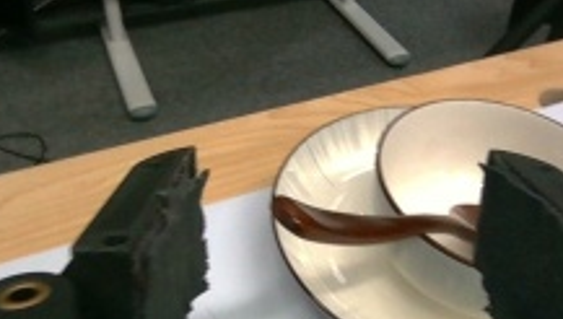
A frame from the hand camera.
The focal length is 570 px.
[request] Who's farther from the camera here, the surface at column 255, row 22 or the bowl at column 444, row 156?
[reply] The surface at column 255, row 22
[request] Locate the spoon with one point.
[reply] column 361, row 224
